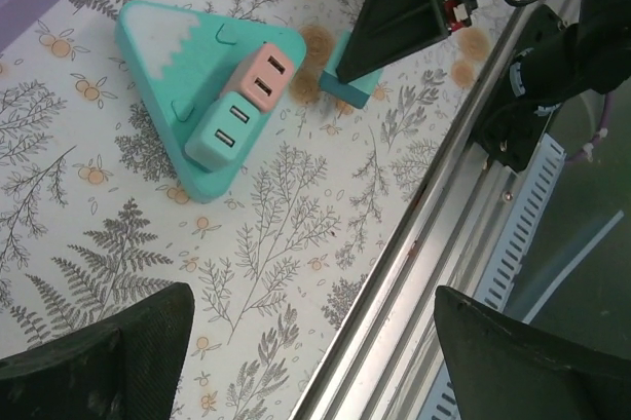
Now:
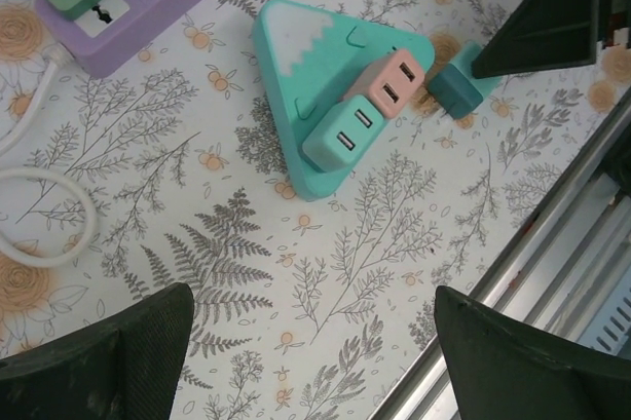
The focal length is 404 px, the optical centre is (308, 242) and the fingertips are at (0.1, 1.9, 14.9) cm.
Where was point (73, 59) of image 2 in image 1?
out of view
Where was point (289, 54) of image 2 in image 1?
[157, 57]
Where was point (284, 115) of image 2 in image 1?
[162, 119]
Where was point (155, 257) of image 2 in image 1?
[44, 284]
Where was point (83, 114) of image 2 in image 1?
out of view
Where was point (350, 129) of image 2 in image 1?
[228, 126]
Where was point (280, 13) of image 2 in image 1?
[141, 16]
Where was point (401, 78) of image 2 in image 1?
[271, 71]
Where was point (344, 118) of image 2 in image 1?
[220, 116]
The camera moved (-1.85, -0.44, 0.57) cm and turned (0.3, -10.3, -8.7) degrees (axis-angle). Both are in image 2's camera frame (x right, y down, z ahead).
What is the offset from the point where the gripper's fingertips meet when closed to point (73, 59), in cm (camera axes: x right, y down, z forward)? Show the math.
Match in image 1: out of view, so can't triangulate
Estimated depth ~ 27.8 cm
Right of the camera ~ -16.4 cm
Down from the camera ~ -12.8 cm
Offset = (right, down, depth) - fingertips = (-16.4, -12.8, 27.8) - (0.1, 1.9, 14.9) = (-16.5, -14.7, 12.9) cm
Between the fingers? no
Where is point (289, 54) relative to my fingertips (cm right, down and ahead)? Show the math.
Match in image 1: (157, 57)
Lens distortion: small
Corrected for the turn = (157, 57) rotated by (-0.3, 10.3, 8.7) degrees = (263, 53)
Disparity in x = 263 - 289 = -26 px
Pixels from centre = 263 - 308 = -45 px
Depth = (focal length * move right - pixels from centre * move ahead) / disparity = (404 * (-1.85) - (-45) * 0.57) / (-26) = (-747.4 - (-25.65)) / (-26) = -721.75 / (-26) = 27.8 cm
Right of the camera = (x - centre x) * depth / focal length = (289 - 308) * 27.8 / 404 = -1.3 cm
Down from the camera = (y - centre y) * depth / focal length = (54 - 242) * 27.8 / 404 = -12.9 cm
Offset = (right, down, depth) - fingertips = (-1.3, -12.9, 27.8) - (0.1, 1.9, 14.9) = (-1.4, -14.8, 12.9) cm
Between the fingers? no
